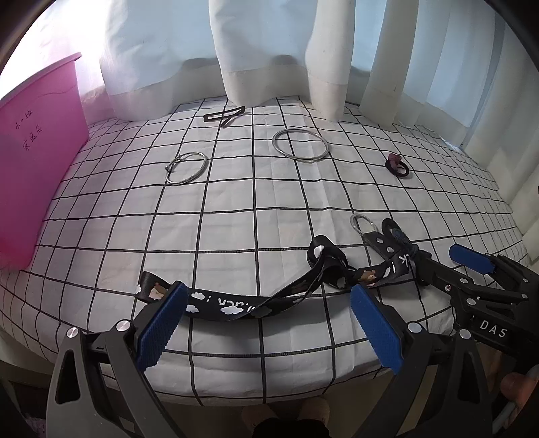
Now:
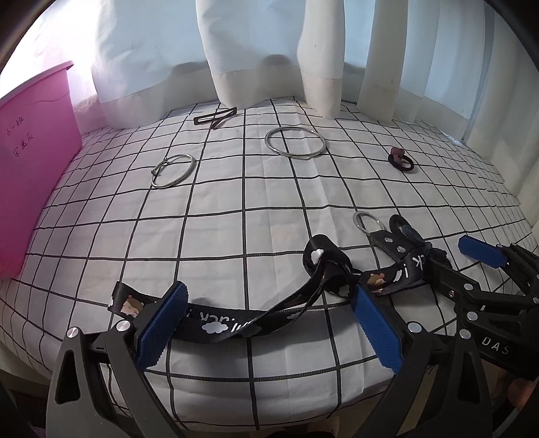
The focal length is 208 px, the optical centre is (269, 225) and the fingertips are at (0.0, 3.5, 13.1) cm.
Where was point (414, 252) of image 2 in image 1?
[401, 252]
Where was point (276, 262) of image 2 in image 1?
[284, 257]
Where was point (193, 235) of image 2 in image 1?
[209, 230]
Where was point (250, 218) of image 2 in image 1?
[261, 216]
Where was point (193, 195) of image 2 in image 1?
[207, 193]
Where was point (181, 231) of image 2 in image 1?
[198, 227]
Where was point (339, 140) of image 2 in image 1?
[341, 144]
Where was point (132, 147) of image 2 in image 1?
[142, 141]
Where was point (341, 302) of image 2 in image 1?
[338, 292]
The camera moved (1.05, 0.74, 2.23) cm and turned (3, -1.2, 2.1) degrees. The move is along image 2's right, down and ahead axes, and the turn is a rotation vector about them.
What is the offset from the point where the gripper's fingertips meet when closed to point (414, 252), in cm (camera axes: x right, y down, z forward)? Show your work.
Match in image 1: (401, 252)
Lens distortion: too large to triangulate
Depth ≈ 11.1 cm
Right of the camera ≈ 9.5 cm
Down from the camera ≈ 1.7 cm
Offset = (right, down, depth) - fingertips = (9.5, 1.7, 11.1) - (0.0, 3.5, 13.1) = (9.5, -1.8, -2.0) cm
Would the fingertips close on that exact spot? no
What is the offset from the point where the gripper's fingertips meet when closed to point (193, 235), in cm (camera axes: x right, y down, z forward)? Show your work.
Match in image 1: (209, 230)
Lens distortion: too large to triangulate
Depth ≈ 14.7 cm
Right of the camera ≈ -5.7 cm
Down from the camera ≈ 0.7 cm
Offset = (right, down, depth) - fingertips = (-5.7, 0.7, 14.7) - (0.0, 3.5, 13.1) = (-5.7, -2.8, 1.6) cm
Would the fingertips close on that exact spot? no
